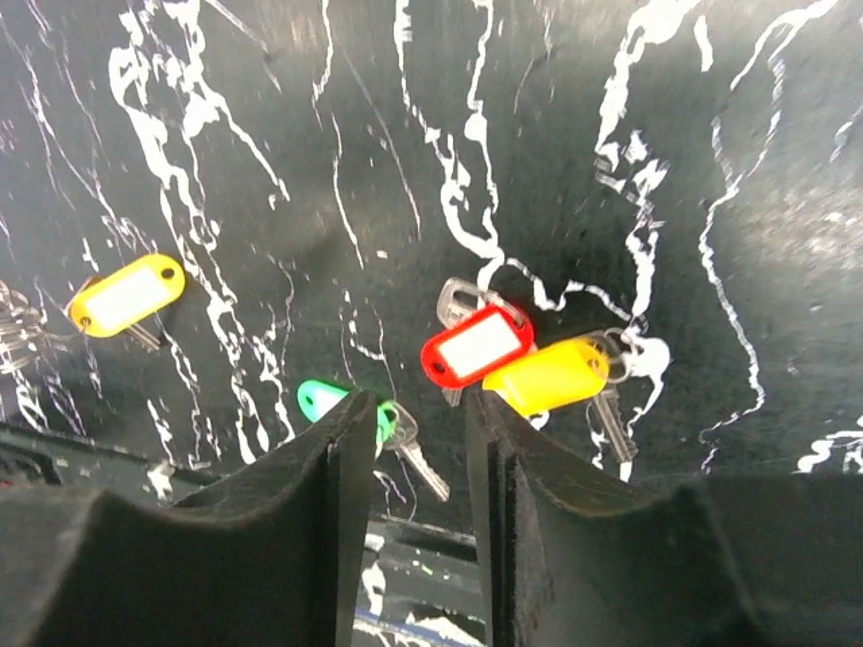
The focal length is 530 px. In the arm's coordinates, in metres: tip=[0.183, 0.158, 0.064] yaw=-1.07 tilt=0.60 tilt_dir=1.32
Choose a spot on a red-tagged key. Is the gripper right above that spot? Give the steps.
Red-tagged key: pixel (476, 344)
Spot straight below the gripper: (467, 319)
Error right in the image ≈ 0.004 m
Error up in the image ≈ -0.010 m
Image right, in the arm's axes = (cos(yaw), sin(yaw)) = (cos(-1.07), sin(-1.07)) = (0.480, -0.877)
Image up, in the arm's axes = (-sin(yaw), cos(yaw)) = (0.877, 0.480)
Move = error right · image right + error up · image up = 0.004 · (0.480, -0.877) + (-0.010) · (0.877, 0.480) = (-0.007, -0.008) m
Goal = tip + move = (0.183, 0.158) + (-0.007, -0.008) = (0.176, 0.150) m
Distance to move = √((-0.007)² + (-0.008)²) = 0.011 m
Lined up (within 0.02 m)? 0.011 < 0.02, so yes
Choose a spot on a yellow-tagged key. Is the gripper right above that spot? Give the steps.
Yellow-tagged key: pixel (546, 375)
Spot straight below the gripper: (467, 319)
Error right in the image ≈ 0.030 m
Error up in the image ≈ -0.014 m
Image right, in the arm's axes = (cos(yaw), sin(yaw)) = (cos(-1.07), sin(-1.07)) = (0.480, -0.877)
Image up, in the arm's axes = (-sin(yaw), cos(yaw)) = (0.877, 0.480)
Move = error right · image right + error up · image up = 0.030 · (0.480, -0.877) + (-0.014) · (0.877, 0.480) = (0.002, -0.033) m
Goal = tip + move = (0.183, 0.158) + (0.002, -0.033) = (0.185, 0.125) m
Distance to move = √(0.002² + (-0.033)²) = 0.033 m
Lined up (within 0.02 m)? 0.033 ≥ 0.02, so no
